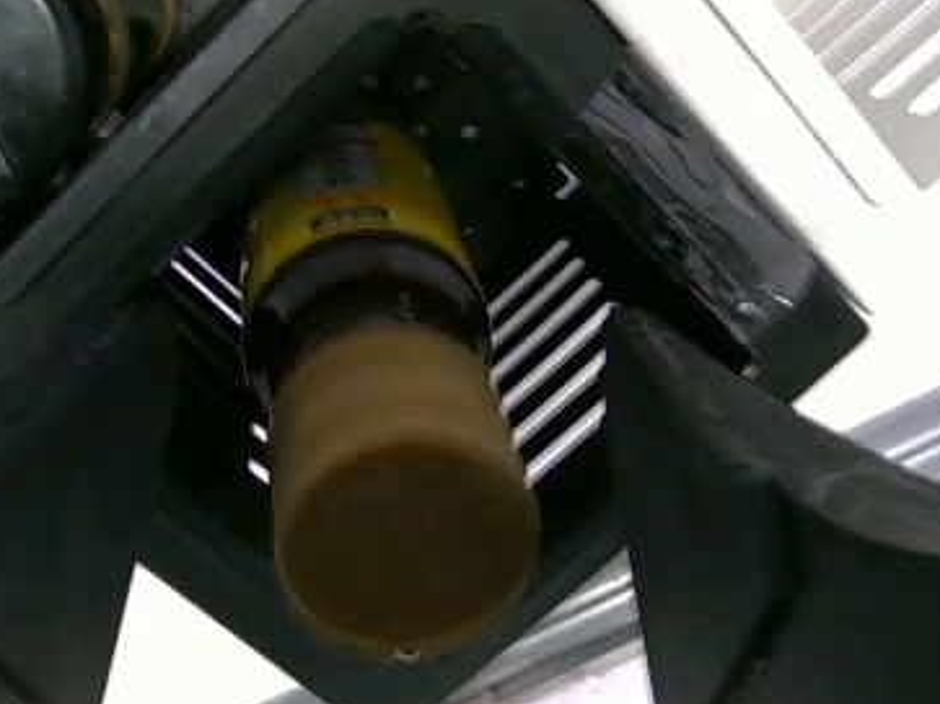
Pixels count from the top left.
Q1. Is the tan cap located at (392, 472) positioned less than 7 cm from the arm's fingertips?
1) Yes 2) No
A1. 1

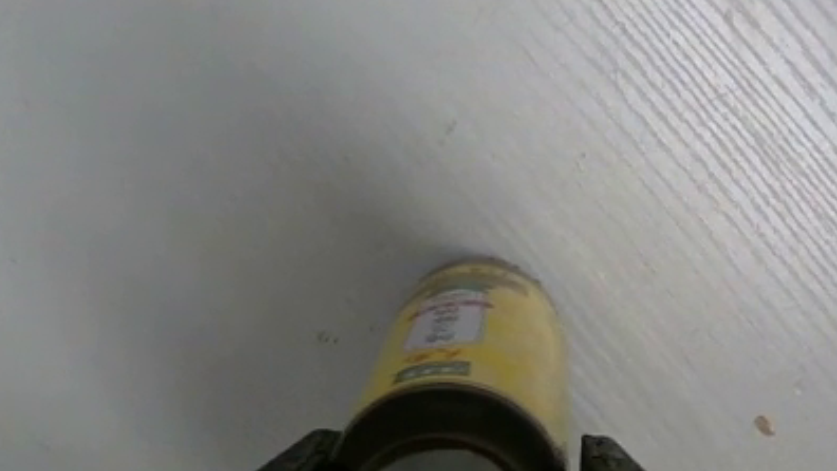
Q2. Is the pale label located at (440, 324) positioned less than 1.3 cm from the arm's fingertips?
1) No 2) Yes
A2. 1

